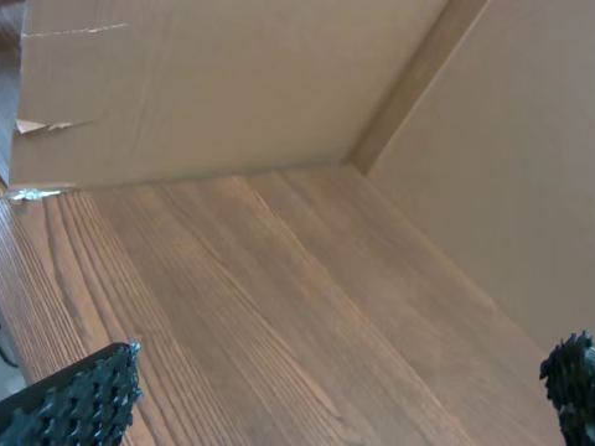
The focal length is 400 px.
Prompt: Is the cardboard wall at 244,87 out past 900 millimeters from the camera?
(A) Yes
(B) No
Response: (B) No

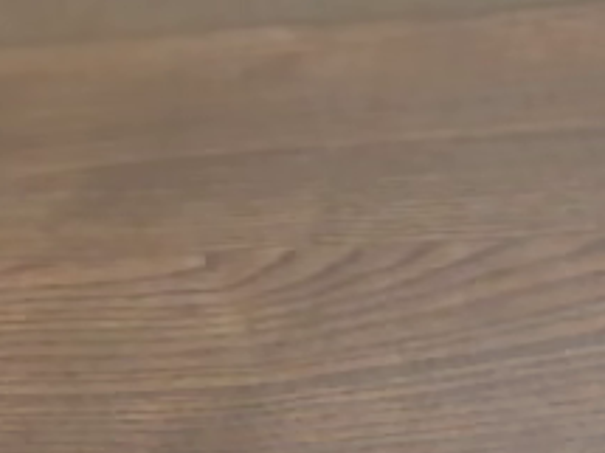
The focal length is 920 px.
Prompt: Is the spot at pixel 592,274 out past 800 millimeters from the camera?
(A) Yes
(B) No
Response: (B) No

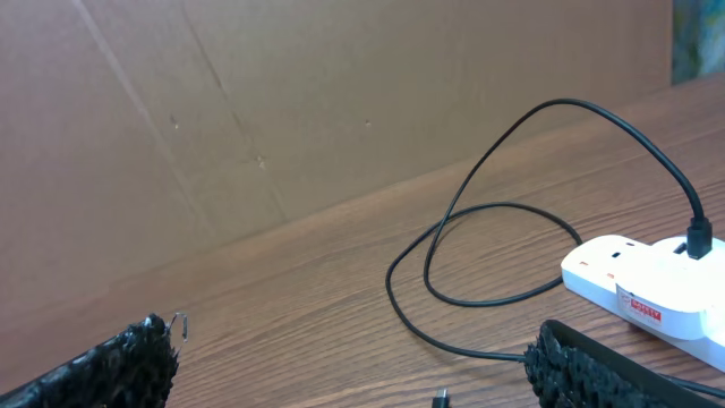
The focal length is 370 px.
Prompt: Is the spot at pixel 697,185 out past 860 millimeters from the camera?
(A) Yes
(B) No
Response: (B) No

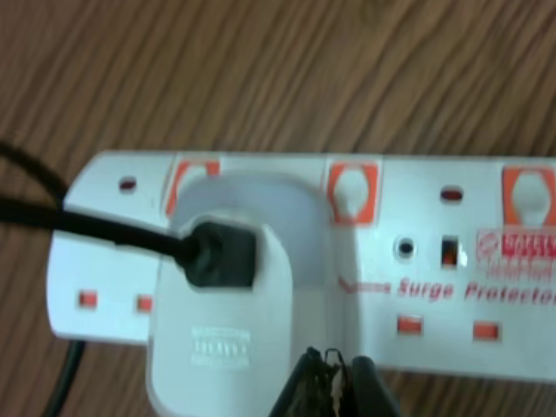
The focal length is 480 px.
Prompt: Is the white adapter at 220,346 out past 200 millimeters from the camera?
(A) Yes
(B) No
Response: (B) No

